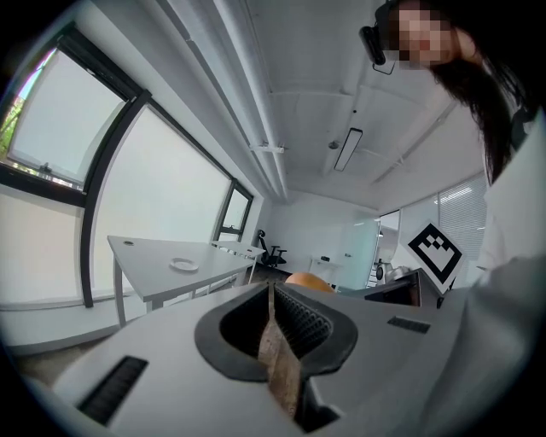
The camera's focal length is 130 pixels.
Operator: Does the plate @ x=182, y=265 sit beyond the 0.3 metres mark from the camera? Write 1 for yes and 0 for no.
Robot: 1
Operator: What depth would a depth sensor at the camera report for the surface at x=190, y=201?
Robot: 1.33 metres
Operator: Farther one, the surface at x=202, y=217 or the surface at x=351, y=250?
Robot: The surface at x=351, y=250
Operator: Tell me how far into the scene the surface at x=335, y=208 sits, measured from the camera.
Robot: 3.21 metres
